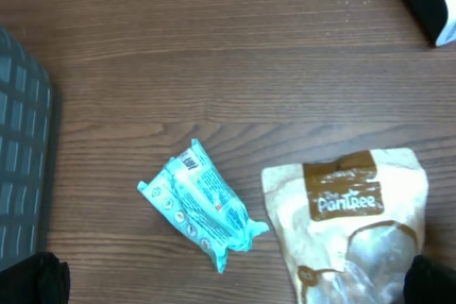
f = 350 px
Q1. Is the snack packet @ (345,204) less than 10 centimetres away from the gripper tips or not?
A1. No.

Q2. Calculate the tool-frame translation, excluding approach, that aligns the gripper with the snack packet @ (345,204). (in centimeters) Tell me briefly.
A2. Shift 11.2 centimetres right and 11.6 centimetres down.

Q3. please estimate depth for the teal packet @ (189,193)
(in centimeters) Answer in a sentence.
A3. The picture puts the teal packet @ (189,193) at a depth of 33.9 centimetres.

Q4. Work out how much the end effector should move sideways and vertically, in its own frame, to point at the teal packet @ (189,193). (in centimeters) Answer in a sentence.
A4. It's 3.7 centimetres left and 11.4 centimetres down in the gripper's frame.

